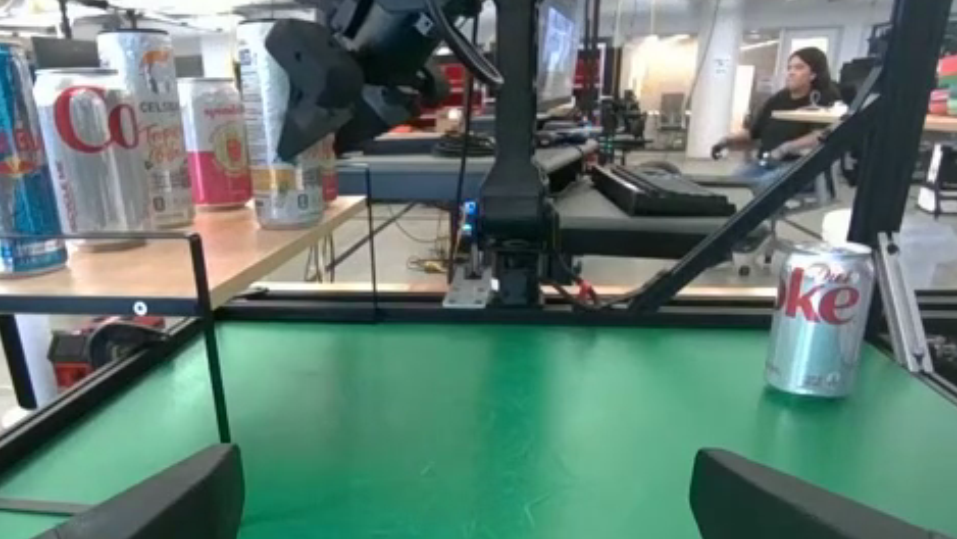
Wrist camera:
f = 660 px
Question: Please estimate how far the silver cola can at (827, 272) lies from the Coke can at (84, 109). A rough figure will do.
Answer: Approx. 56 centimeters.

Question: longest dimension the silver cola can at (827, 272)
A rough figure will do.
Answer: Approx. 12 centimeters.

